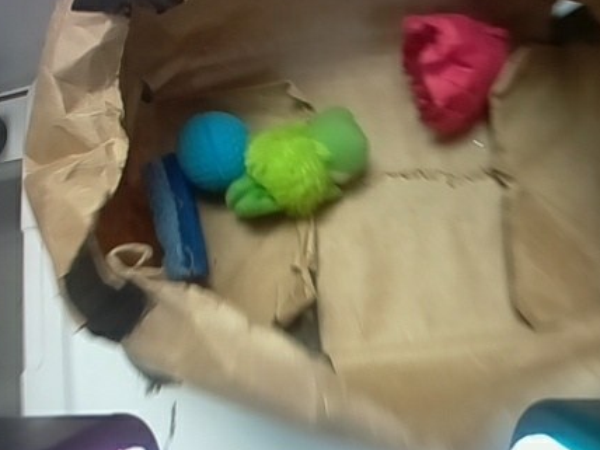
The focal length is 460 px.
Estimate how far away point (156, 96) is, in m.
0.261
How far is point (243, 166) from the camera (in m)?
0.232
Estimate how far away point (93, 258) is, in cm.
12.6
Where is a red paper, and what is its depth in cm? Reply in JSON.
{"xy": [453, 67], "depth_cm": 21.6}
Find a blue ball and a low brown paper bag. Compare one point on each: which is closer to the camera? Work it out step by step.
Blue ball: pixel (212, 149), depth ≈ 22.6 cm
Low brown paper bag: pixel (258, 360), depth ≈ 12.1 cm
Comparison: 12.1 < 22.6
Answer: low brown paper bag
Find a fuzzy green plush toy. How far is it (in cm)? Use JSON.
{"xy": [300, 164], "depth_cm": 22.2}
